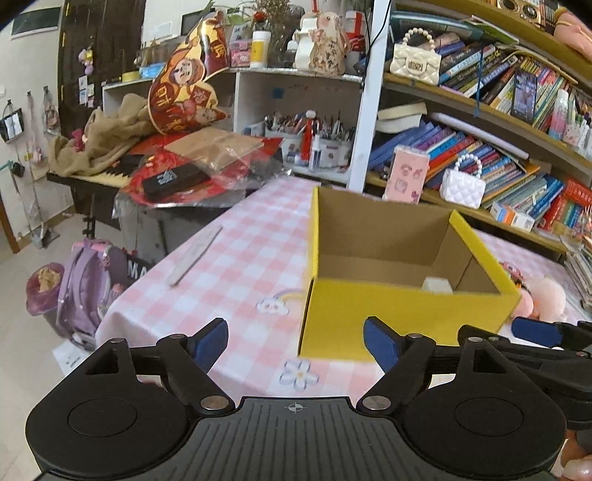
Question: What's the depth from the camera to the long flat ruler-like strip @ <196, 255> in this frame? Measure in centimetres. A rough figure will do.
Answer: 42 centimetres

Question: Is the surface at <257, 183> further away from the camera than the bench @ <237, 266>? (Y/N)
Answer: Y

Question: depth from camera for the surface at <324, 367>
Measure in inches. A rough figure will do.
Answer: 11 inches

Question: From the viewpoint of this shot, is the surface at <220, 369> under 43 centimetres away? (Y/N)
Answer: Y

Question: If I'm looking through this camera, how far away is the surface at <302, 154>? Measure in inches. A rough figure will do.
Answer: 29 inches

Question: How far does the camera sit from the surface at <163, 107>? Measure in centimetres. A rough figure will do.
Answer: 72 centimetres

